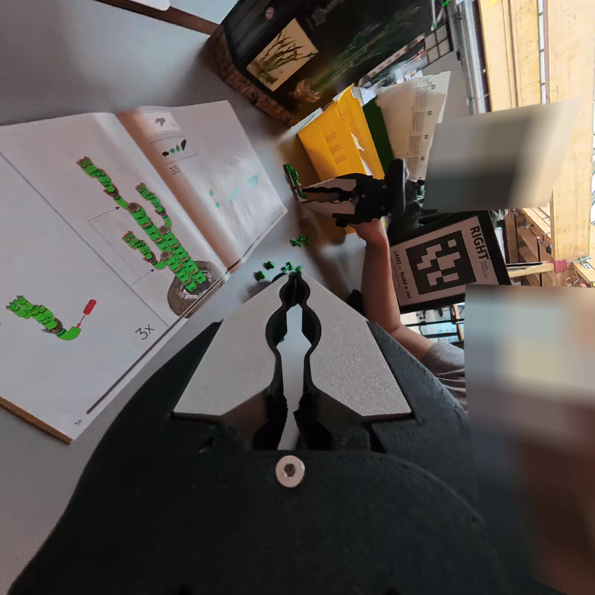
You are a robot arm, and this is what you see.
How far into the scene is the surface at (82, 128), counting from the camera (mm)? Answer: Approximately 195 mm.
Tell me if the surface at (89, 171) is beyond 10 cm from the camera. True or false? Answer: true
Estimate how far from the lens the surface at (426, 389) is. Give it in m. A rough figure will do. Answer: About 0.07 m.
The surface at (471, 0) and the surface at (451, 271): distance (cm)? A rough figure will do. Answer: It comes to 691 cm.
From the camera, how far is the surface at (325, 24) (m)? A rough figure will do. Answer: The depth is 0.32 m.
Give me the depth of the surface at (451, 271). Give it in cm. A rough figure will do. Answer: The depth is 72 cm.
